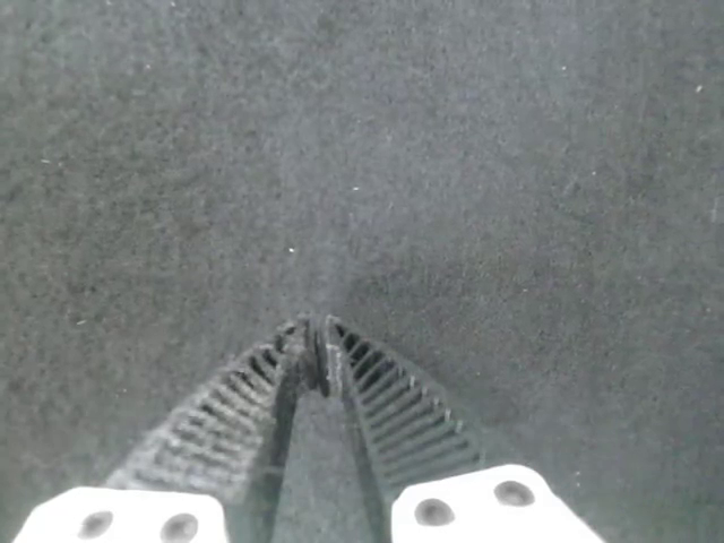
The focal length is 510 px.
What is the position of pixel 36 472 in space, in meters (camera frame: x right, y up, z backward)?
(-0.093, -0.061, -0.151)

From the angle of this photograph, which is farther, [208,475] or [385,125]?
[385,125]

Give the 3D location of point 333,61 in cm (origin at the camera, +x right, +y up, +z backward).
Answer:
(-0.6, 5.6, -14.2)

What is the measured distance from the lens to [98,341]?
0.484 ft

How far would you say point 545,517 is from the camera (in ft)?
0.243

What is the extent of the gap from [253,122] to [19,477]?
0.124 m

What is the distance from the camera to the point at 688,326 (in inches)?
5.77

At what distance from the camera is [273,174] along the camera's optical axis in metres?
0.144

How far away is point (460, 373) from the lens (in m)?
0.147

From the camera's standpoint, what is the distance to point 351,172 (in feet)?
0.473

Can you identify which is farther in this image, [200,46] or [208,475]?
[200,46]

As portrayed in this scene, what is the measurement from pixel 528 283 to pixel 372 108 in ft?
0.217

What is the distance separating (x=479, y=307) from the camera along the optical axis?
0.480 ft

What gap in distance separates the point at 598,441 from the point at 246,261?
114 mm

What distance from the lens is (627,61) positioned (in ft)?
0.464

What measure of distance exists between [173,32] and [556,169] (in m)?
0.112

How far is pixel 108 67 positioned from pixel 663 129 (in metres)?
0.155

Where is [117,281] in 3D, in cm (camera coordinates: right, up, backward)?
(-6.8, -0.5, -14.6)

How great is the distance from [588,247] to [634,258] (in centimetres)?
1.3

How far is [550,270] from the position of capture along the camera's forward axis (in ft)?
0.477
